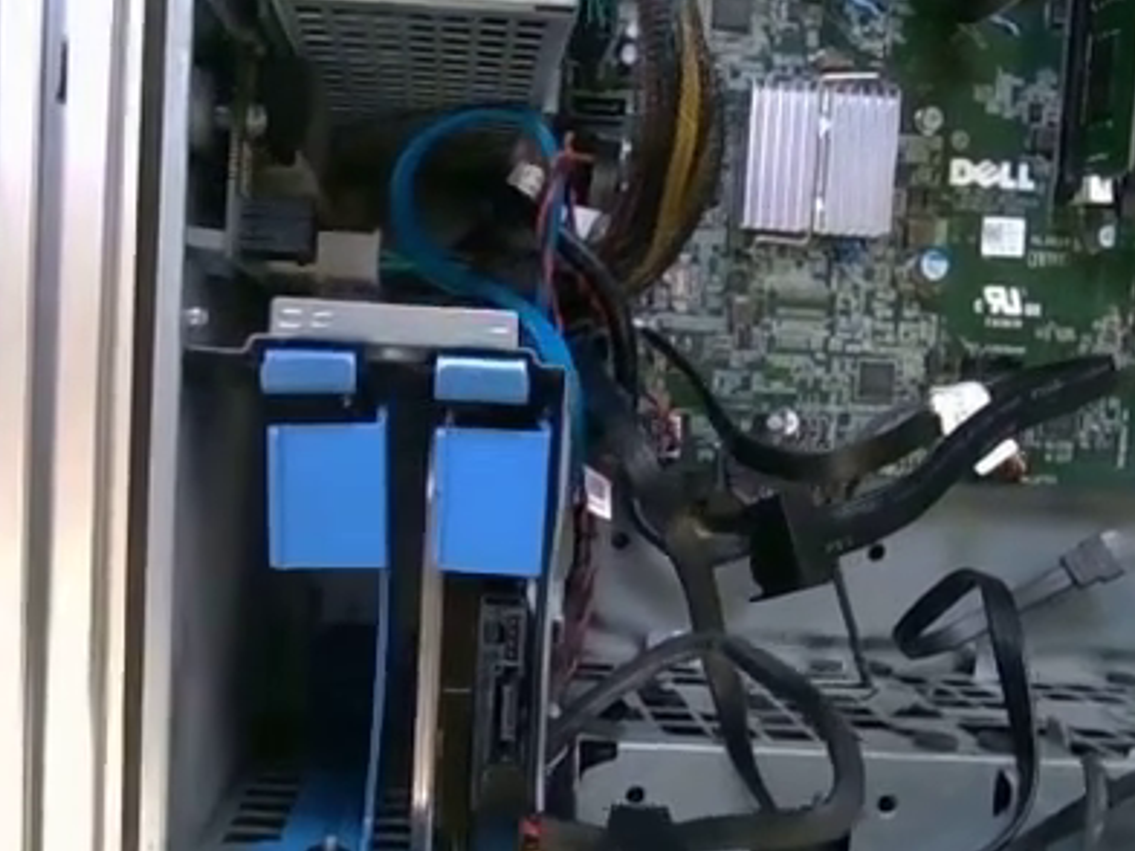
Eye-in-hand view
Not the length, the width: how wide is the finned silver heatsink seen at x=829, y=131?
4.2 cm

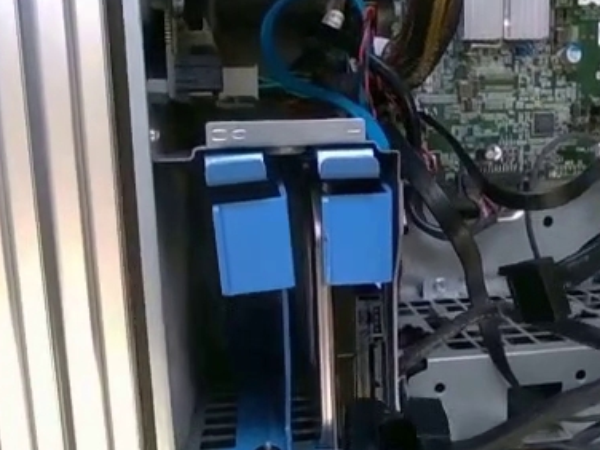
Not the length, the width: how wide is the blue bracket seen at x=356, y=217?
2.0 cm

